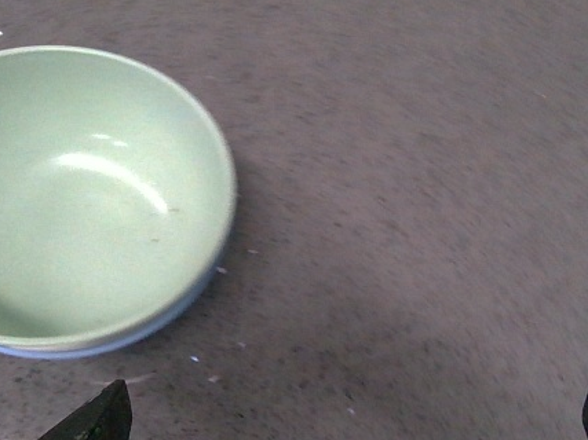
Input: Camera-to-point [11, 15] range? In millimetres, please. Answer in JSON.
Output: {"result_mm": 323}
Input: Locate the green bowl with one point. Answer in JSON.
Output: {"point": [42, 195]}
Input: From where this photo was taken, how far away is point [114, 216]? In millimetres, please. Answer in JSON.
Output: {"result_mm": 274}
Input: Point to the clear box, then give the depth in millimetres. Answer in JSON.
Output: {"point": null, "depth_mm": null}
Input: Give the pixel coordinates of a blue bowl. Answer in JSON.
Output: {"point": [130, 337]}
